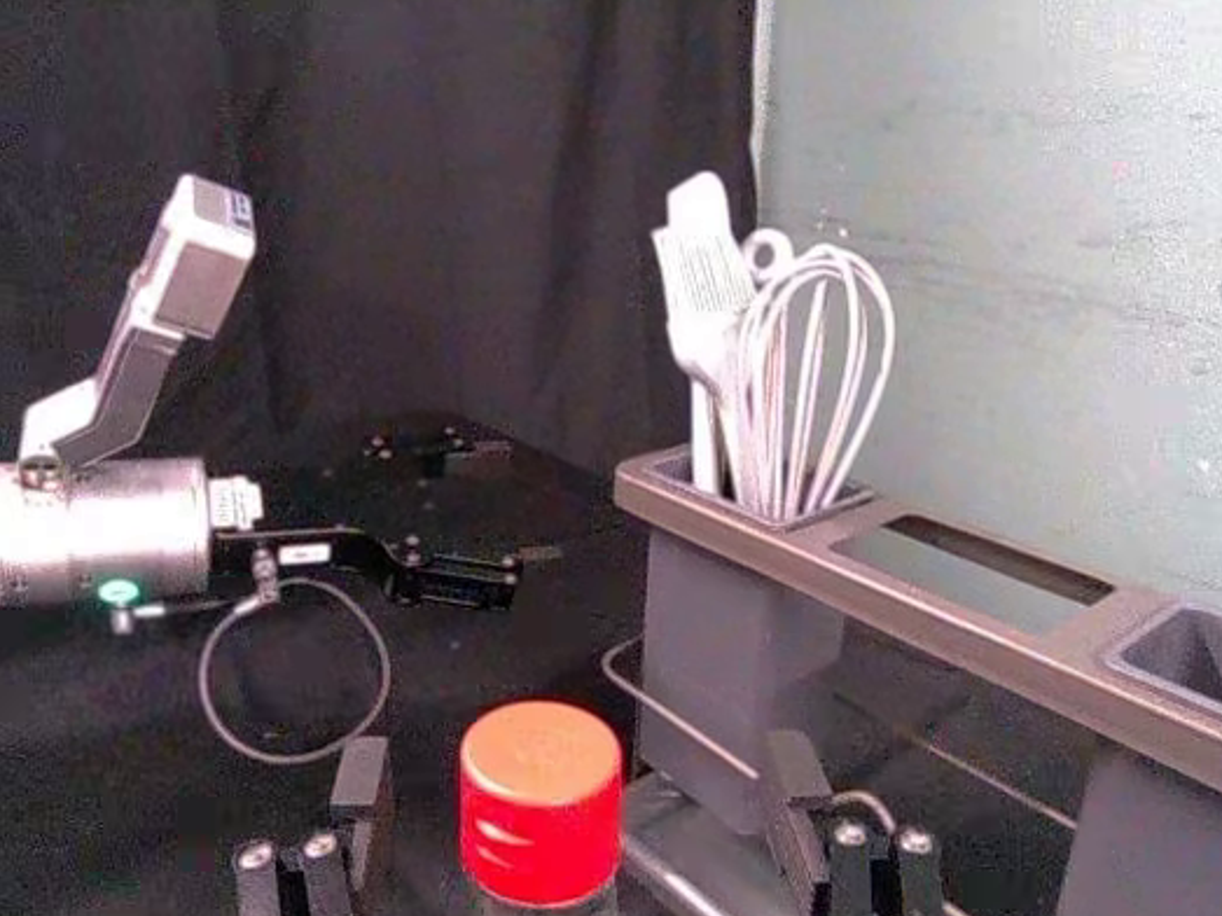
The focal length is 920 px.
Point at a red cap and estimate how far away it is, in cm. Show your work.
Position in the image: (538, 800)
Edges: (539, 699), (539, 910)
Span in the image = 910 - 699 = 211 px
Real span ≈ 3.5 cm
Distance = focal length × real span / span in the image = 920 × 3.5 / 211 = 15.3 cm
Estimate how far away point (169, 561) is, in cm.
36.5
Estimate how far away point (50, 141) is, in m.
0.69
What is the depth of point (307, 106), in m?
0.78
